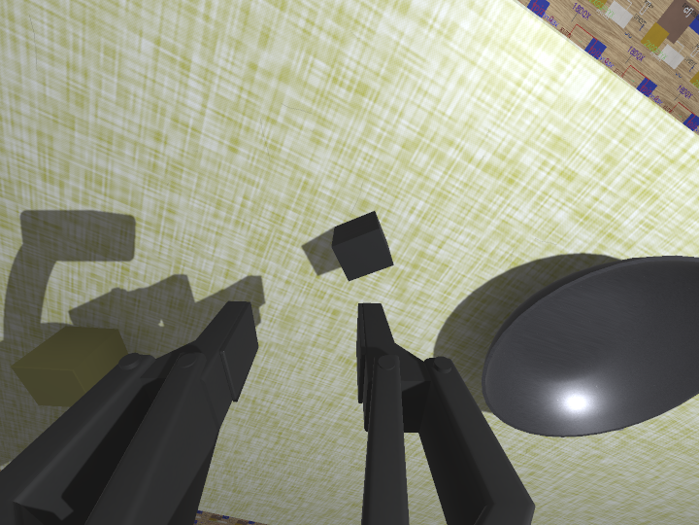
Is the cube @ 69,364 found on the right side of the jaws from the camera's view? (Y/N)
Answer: N
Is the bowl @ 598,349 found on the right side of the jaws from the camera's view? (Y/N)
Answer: Y
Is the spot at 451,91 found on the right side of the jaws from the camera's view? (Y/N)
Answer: Y
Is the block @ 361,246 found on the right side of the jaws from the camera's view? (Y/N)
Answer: Y
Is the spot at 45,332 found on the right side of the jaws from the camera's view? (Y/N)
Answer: N
